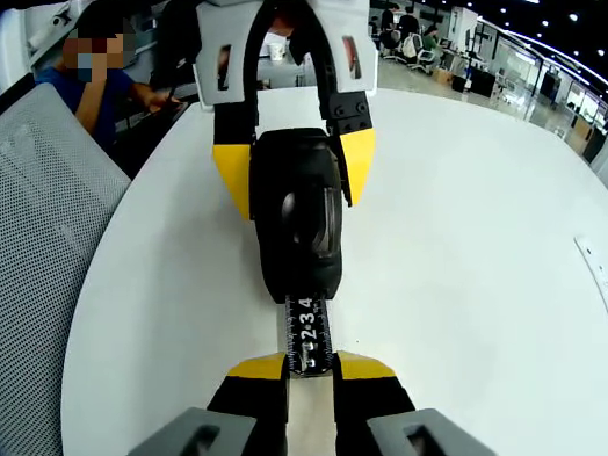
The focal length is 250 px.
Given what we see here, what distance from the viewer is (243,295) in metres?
0.156

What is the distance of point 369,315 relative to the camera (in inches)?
5.70

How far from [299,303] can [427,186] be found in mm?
184

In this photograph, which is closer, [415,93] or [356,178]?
[356,178]

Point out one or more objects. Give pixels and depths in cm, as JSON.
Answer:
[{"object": "blade", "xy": [306, 332], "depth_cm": 12.1}]

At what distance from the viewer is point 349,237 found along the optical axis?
187 millimetres

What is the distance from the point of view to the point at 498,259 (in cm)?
16.6

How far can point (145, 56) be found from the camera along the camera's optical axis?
2.714ft

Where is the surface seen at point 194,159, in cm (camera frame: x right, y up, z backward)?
(-13.5, 8.6, -27.5)

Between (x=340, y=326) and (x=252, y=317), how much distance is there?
55 mm

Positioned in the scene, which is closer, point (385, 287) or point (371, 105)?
point (385, 287)

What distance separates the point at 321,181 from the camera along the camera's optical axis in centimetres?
11.0

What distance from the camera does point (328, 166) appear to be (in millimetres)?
113

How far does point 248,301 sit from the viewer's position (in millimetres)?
153

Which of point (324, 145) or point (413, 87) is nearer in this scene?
point (324, 145)

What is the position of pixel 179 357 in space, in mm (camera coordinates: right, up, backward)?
(-79, -81, -125)

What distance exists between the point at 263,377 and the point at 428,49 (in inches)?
207.35

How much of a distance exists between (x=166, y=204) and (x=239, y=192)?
135mm
